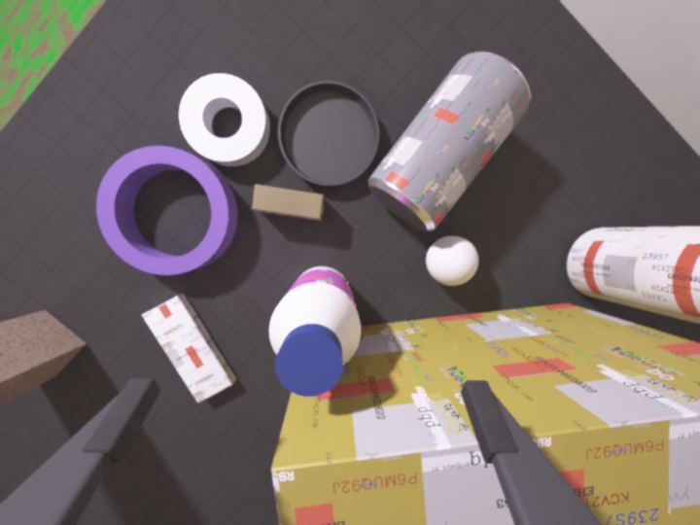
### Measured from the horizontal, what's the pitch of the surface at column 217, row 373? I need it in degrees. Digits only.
1

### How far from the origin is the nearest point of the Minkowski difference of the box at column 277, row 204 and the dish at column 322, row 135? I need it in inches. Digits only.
0.4

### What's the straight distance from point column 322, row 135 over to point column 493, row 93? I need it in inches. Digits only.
5.3

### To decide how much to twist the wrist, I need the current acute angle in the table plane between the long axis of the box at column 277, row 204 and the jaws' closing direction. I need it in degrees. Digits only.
7

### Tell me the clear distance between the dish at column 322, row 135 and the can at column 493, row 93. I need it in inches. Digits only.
0.5

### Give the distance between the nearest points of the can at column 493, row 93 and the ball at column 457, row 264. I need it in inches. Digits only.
0.6

